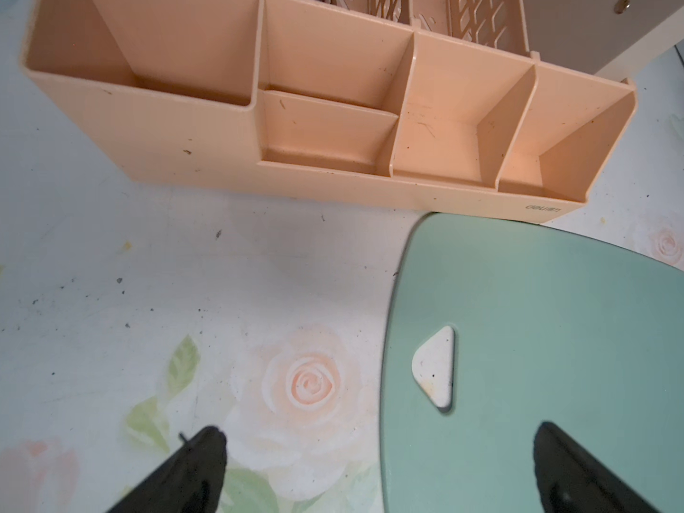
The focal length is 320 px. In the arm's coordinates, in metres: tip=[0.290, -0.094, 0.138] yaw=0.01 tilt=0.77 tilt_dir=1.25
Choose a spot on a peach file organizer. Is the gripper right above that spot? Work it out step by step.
Peach file organizer: pixel (326, 116)
Spot straight below the gripper: (324, 368)
Gap right in the image ≈ -0.013 m
Gap up in the image ≈ 0.139 m
Image right, in the arm's axes = (cos(yaw), sin(yaw)) = (cos(0.01), sin(0.01)) = (1.000, 0.010)
Image up, in the arm's axes = (-sin(yaw), cos(yaw)) = (-0.010, 1.000)
Move = gap right · image right + gap up · image up = -0.013 · (1.000, 0.010) + 0.139 · (-0.010, 1.000) = (-0.014, 0.139) m
Goal = tip + move = (0.290, -0.094) + (-0.014, 0.139) = (0.276, 0.045) m
Length of the move = √((-0.014)² + 0.139²) = 0.140 m
Lined up (within 0.02 m)? 0.140 ≥ 0.02, so no
